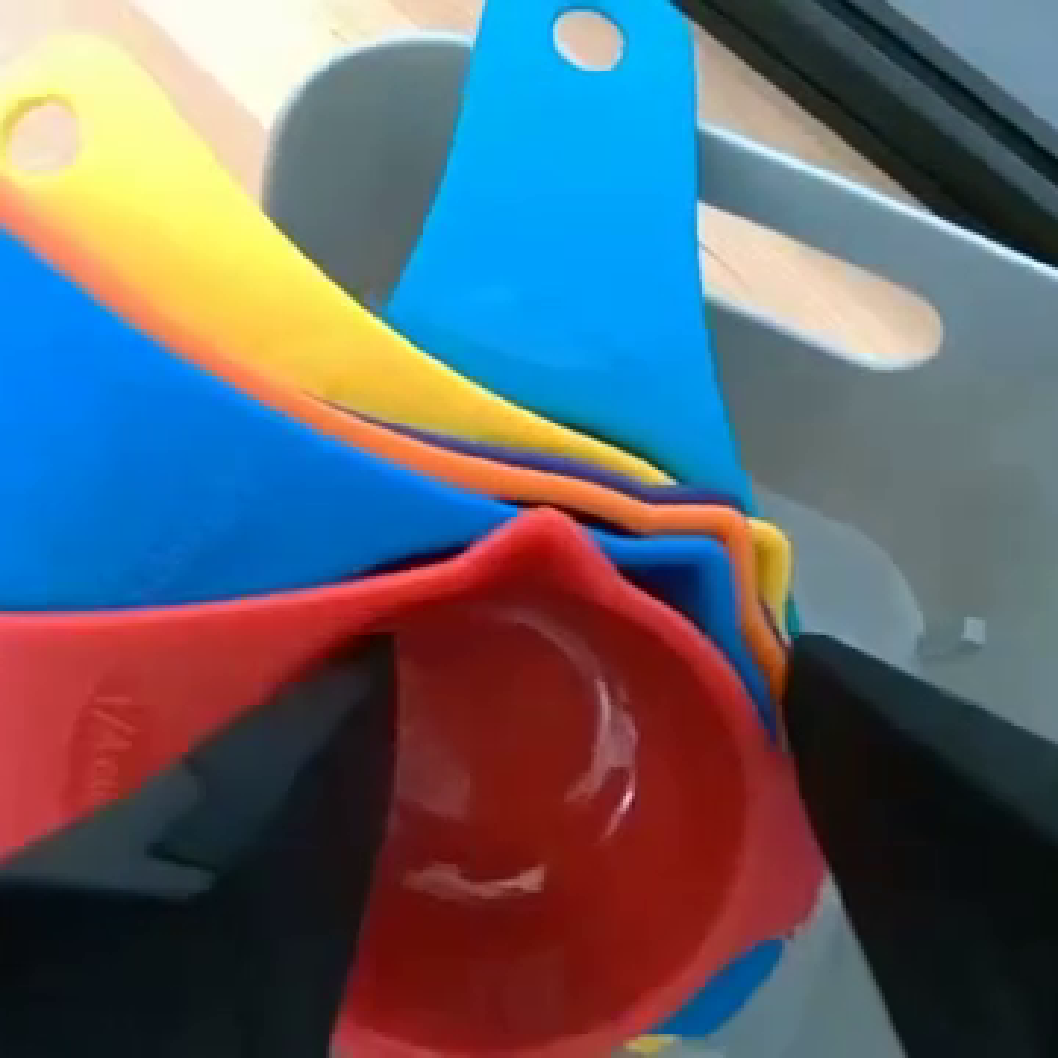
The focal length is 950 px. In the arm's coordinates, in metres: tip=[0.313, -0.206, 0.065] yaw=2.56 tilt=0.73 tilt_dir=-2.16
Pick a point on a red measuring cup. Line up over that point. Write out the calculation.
Red measuring cup: pixel (518, 771)
Where the gripper would land: (603, 690)
Offset right in the image ≈ -0.009 m
Offset up in the image ≈ -0.007 m
Image right, in the arm's axes = (cos(yaw), sin(yaw)) = (cos(2.56), sin(2.56)) = (-0.836, 0.549)
Image up, in the arm's axes = (-sin(yaw), cos(yaw)) = (-0.549, -0.836)
Move = offset right × image right + offset up × image up = -0.009 × (-0.836, 0.549) + (-0.007) × (-0.549, -0.836) = (0.011, 0.001) m
New position = tip + move = (0.313, -0.206) + (0.011, 0.001) = (0.324, -0.205) m
Distance to move = √(0.011² + 0.001²) = 0.011 m
Lined up already (within 0.02 m)? 0.011 < 0.02, so yes
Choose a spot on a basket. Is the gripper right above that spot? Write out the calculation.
Basket: pixel (1047, 412)
Where the gripper would land: (603, 690)
Offset right in the image ≈ 0.066 m
Offset up in the image ≈ 0.042 m
Image right, in the arm's axes = (cos(yaw), sin(yaw)) = (cos(2.56), sin(2.56)) = (-0.836, 0.549)
Image up, in the arm's axes = (-sin(yaw), cos(yaw)) = (-0.549, -0.836)
Move = offset right × image right + offset up × image up = 0.066 × (-0.836, 0.549) + 0.042 × (-0.549, -0.836) = (-0.078, 0.001) m
New position = tip + move = (0.313, -0.206) + (-0.078, 0.001) = (0.235, -0.205) m
Distance to move = √((-0.078)² + 0.001²) = 0.078 m
Lined up (within 0.02 m)? 0.078 ≥ 0.02, so no
